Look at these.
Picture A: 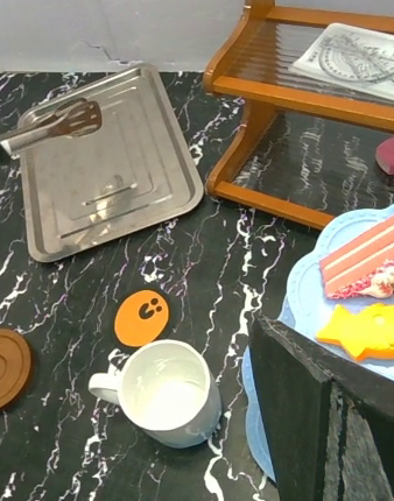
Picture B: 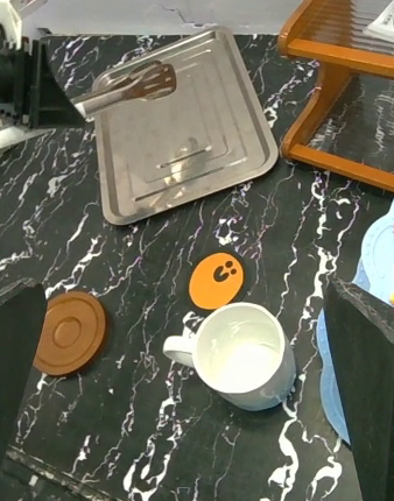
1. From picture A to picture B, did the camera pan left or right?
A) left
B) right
A
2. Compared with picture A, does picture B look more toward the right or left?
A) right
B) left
B
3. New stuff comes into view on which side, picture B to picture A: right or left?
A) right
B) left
A
